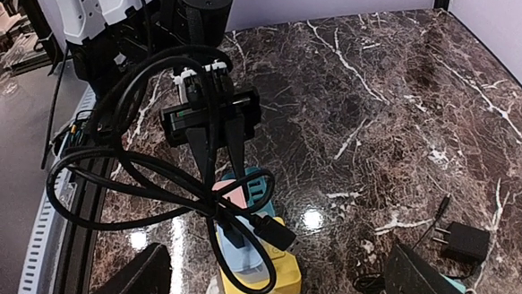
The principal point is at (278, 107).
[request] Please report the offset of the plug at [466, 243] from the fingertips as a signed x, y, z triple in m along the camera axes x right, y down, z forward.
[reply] (0.196, 0.089, 0.162)
